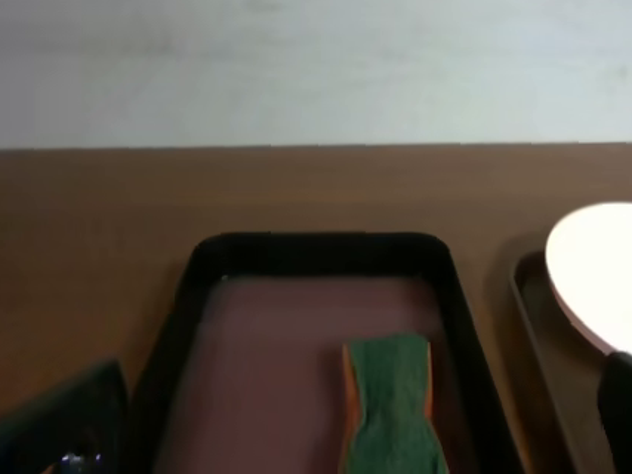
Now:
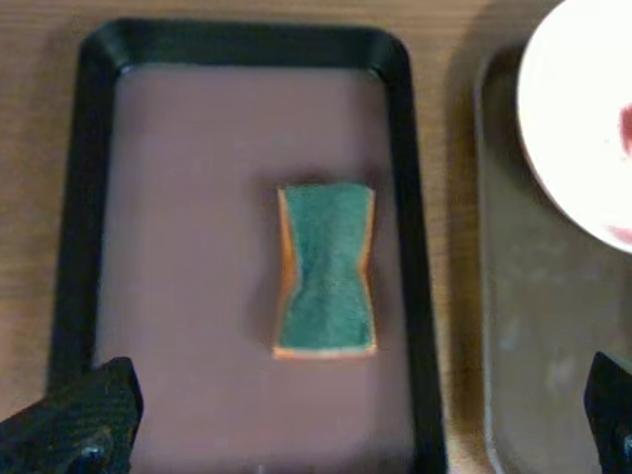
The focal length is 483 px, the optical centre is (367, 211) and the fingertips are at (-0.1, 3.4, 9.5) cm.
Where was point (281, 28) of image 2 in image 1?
[347, 236]
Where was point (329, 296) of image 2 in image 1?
[395, 425]
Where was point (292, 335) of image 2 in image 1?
[357, 465]
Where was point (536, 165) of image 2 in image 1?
[585, 322]
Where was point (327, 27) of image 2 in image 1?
[382, 233]
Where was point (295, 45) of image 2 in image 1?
[355, 255]
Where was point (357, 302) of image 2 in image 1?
[425, 436]
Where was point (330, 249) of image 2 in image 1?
[393, 385]
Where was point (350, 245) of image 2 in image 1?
[412, 382]
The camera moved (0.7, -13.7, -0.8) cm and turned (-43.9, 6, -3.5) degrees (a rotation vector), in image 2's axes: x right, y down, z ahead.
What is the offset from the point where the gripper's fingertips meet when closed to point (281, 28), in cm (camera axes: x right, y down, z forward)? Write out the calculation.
Match in image 1: (347, 236)
Lens distortion: small
Corrected for the turn = (347, 236) rotated by (43.9, -6, 3.5) degrees = (291, -215)
Shift in y = -215 - 28 = -243 px
Pixels from centre = -215 - 211 = -426 px
Depth = (focal length * move down - pixels from centre * move ahead) / shift = (483 * (-13.7) - (-426) * (-0.8)) / (-243) = (-6617.1 - 340.8) / (-243) = -6957.9 / (-243) = 28.6 cm
Right of the camera = (x - centre x) * depth / focal length = (281 - 367) * 28.6 / 483 = -5.1 cm
Down from the camera = (y - centre y) * depth / focal length = (28 - 211) * 28.6 / 483 = -10.8 cm
From the fingertips = (right, down, depth) - fingertips = (-5.1, -10.8, 28.6) - (-0.1, 3.4, 9.5) = (-5.0, -14.2, 19.1) cm
Between the fingers? no
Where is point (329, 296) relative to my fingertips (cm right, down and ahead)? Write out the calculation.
Match in image 1: (395, 425)
Lens distortion: small
Corrected for the turn = (395, 425) rotated by (43.9, -6, 3.5) degrees = (341, 35)
Shift in y = 35 - 296 = -261 px
Pixels from centre = 35 - 211 = -176 px
Depth = (focal length * move down - pixels from centre * move ahead) / shift = (483 * (-13.7) - (-176) * (-0.8)) / (-261) = (-6617.1 - 140.8) / (-261) = -6757.9 / (-261) = 25.9 cm
Right of the camera = (x - centre x) * depth / focal length = (329 - 367) * 25.9 / 483 = -2.0 cm
Down from the camera = (y - centre y) * depth / focal length = (296 - 211) * 25.9 / 483 = 4.6 cm
From the fingertips = (right, down, depth) - fingertips = (-2.0, 4.6, 25.9) - (-0.1, 3.4, 9.5) = (-1.9, 1.2, 16.4) cm
Between the fingers? no
